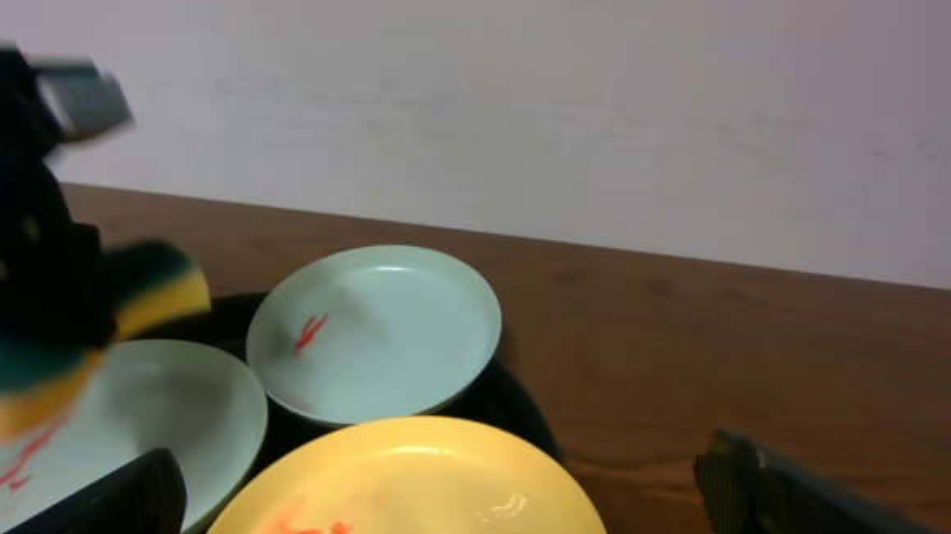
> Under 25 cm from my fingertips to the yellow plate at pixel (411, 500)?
yep
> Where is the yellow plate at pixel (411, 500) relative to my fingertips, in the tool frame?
left by 0.9 cm, down by 14.2 cm, forward by 13.1 cm
